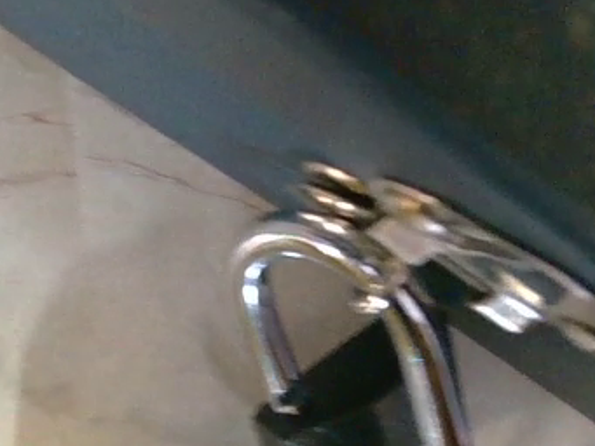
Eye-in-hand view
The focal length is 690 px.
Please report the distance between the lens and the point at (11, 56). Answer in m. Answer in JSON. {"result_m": 0.096}
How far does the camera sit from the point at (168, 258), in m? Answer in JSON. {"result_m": 0.103}
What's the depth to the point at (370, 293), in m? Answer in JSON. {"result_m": 0.084}
